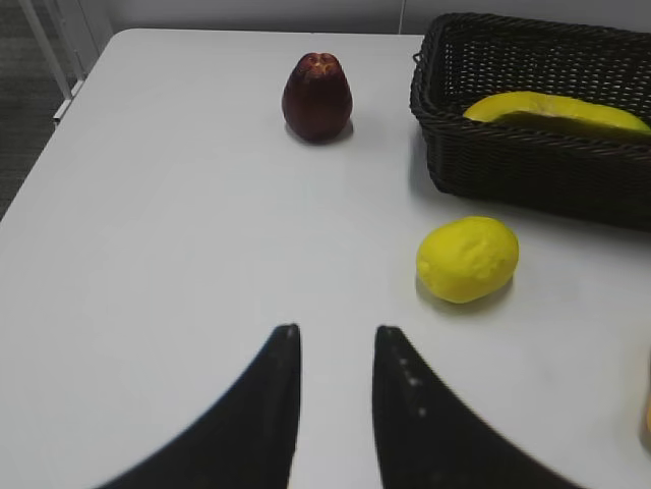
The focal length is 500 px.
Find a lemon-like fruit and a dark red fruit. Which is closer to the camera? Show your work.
Lemon-like fruit: at (467, 257), depth ~ 34.4 cm
Dark red fruit: at (317, 96), depth ~ 46.6 cm
Comparison: 34.4 < 46.6
Closer: lemon-like fruit
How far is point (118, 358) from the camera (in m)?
0.356
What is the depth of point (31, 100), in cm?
174.9
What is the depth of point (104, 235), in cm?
42.8
